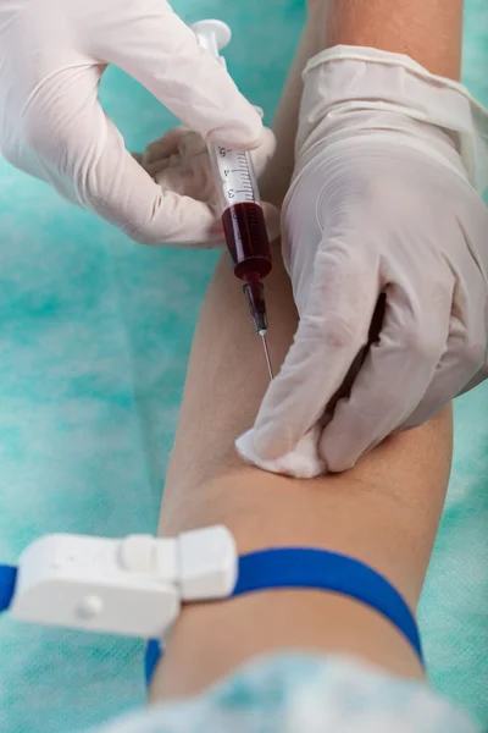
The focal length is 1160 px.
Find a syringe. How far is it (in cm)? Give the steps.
Pixel: (240, 203)
Edges: (209, 20), (270, 376)
Span in the image = √((270 - 209)² + (376 - 20)²) = 361 px
Actual span ≈ 12.5 cm
Distance = focal length · actual span / span in the image = 1160 · 12.5 / 361 = 40.2 cm
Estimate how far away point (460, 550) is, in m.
0.42
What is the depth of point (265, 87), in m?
0.55
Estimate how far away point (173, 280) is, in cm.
49.3
